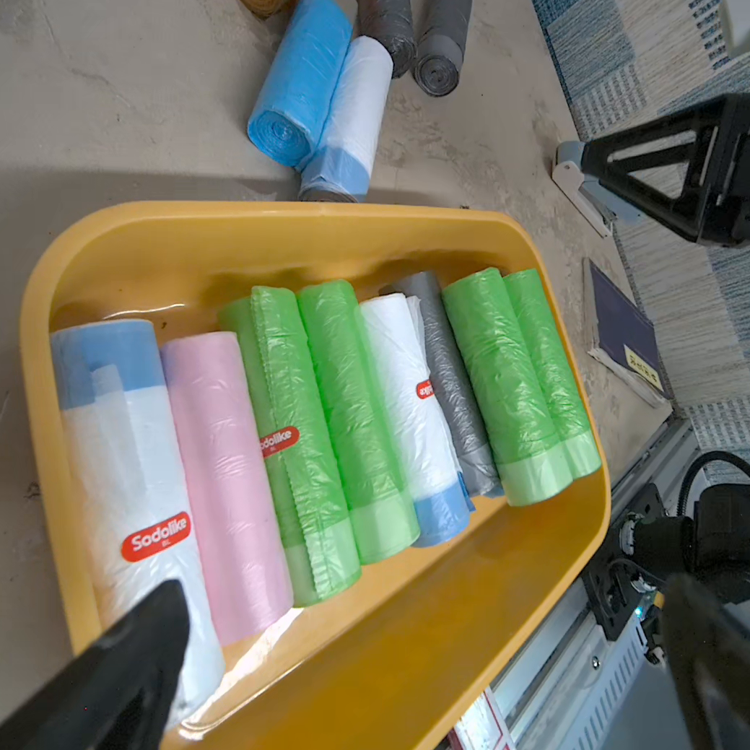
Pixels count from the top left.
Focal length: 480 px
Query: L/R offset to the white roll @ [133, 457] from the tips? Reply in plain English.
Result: 0.116 metres to the left, more or less.
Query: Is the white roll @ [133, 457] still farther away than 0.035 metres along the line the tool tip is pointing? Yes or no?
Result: yes
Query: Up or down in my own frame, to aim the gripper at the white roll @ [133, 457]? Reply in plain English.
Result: The gripper should go down.
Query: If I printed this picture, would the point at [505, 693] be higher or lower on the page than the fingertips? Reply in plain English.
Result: In the picture, the point at [505, 693] appears lower than the fingertips.
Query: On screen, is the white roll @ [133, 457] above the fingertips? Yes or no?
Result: Yes.
